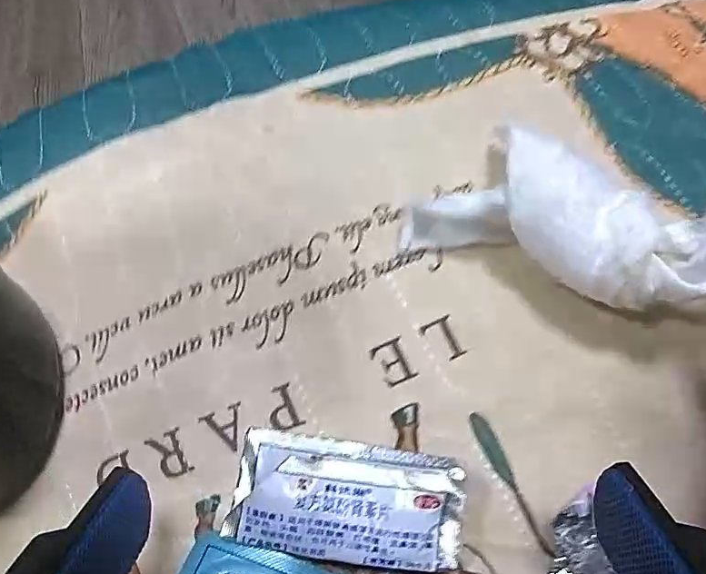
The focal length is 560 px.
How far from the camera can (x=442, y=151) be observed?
0.616 ft

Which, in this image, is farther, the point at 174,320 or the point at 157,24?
the point at 157,24

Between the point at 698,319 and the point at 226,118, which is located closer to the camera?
the point at 698,319

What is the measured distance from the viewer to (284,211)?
17.6 centimetres

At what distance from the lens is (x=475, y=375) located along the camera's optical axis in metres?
0.15

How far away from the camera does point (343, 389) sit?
15.3 centimetres

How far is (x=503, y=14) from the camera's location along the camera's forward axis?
21.9 centimetres

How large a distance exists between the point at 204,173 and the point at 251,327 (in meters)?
0.06

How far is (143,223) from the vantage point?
17.4 centimetres

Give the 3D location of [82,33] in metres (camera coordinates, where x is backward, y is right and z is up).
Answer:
(-0.590, -0.339, 0.321)

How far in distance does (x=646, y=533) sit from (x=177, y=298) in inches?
5.47

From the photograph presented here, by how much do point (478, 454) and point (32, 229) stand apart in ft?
0.54

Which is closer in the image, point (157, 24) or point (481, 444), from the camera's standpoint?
point (481, 444)

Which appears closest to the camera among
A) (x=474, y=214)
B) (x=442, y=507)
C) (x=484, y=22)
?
(x=442, y=507)

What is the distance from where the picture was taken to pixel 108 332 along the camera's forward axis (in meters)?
0.16

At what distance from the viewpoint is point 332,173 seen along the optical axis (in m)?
0.18

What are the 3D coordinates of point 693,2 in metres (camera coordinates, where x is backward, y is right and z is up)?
(-0.229, 0.178, 0.156)

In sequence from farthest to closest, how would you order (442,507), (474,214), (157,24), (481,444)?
(157,24), (474,214), (481,444), (442,507)

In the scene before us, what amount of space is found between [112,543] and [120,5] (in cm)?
71.1

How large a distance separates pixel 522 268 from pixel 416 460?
0.07 metres

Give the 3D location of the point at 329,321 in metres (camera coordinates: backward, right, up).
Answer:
(-0.162, -0.007, -0.010)

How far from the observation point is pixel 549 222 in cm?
14.6

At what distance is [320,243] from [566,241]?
0.240 ft
